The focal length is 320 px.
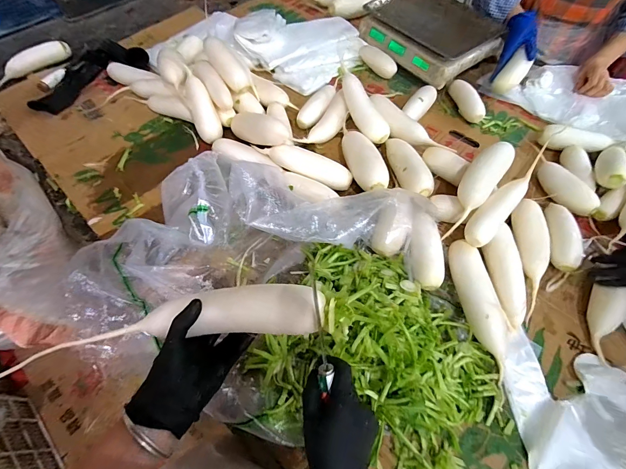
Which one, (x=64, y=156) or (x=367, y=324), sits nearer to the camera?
(x=367, y=324)

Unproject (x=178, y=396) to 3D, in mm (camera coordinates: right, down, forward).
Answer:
(-133, 161, 328)

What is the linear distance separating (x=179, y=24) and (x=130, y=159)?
2.114 feet

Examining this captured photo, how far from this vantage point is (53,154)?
2.562ft

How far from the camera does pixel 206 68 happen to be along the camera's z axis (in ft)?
2.581

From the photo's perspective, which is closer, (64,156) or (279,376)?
(279,376)

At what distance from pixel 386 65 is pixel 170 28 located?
0.752 m

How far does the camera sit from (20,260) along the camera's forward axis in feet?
2.054

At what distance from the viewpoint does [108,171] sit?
0.745 metres

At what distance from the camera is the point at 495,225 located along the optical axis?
58.1 cm

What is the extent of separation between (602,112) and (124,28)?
1.479 m

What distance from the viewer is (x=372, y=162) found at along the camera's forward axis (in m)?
0.674

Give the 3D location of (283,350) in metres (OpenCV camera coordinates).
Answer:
(-0.047, 0.183, 0.519)

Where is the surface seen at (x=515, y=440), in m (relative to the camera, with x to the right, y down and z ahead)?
(0.290, 0.294, 0.463)

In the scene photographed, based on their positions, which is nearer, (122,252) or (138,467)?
(138,467)

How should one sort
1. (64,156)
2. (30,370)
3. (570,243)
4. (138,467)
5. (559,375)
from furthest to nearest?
1. (30,370)
2. (64,156)
3. (570,243)
4. (559,375)
5. (138,467)

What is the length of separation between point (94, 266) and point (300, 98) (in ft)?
2.003

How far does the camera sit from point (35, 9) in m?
1.060

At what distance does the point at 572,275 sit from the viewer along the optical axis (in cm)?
59.8

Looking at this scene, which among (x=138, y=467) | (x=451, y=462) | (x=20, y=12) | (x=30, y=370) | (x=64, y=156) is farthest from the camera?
(x=30, y=370)

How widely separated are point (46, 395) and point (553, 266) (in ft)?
5.809

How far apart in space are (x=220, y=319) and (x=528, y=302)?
498mm

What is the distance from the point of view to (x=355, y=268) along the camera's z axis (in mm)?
579
